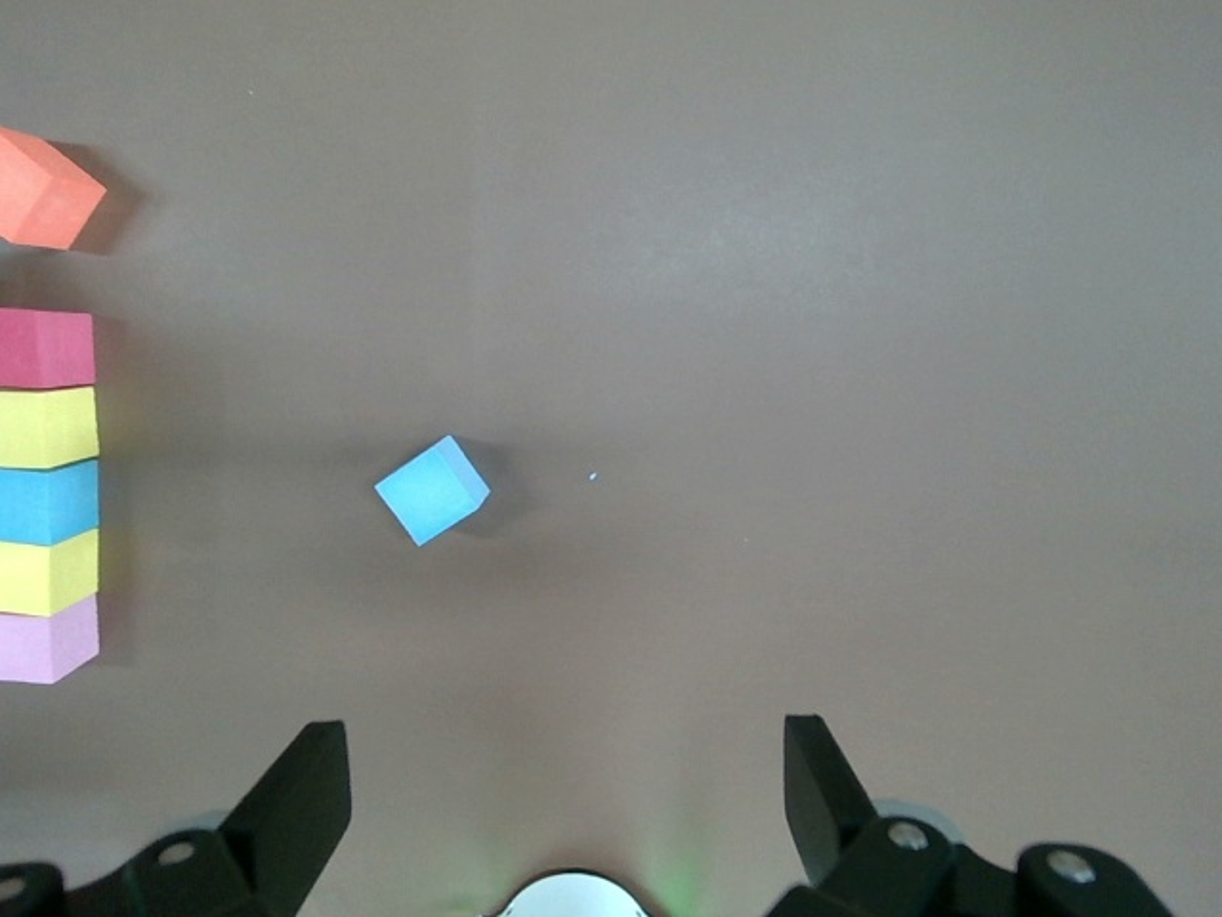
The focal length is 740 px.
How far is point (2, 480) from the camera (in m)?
0.577
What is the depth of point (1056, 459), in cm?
63.8
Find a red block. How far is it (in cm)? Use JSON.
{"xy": [48, 195], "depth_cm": 54.8}
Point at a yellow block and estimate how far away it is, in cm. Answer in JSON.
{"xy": [48, 428], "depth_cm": 57.7}
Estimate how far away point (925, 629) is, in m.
0.666
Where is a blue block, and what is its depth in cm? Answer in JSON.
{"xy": [440, 488], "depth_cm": 58.1}
